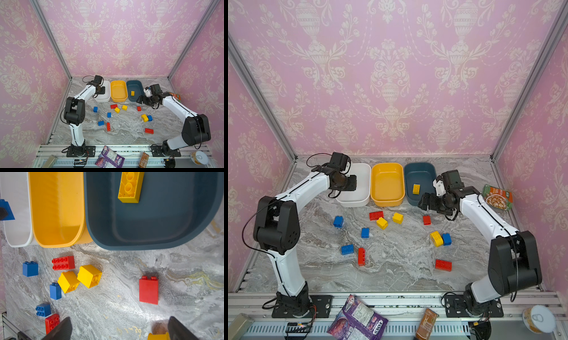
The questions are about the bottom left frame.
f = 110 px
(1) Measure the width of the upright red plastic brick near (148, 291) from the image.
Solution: 31 millimetres
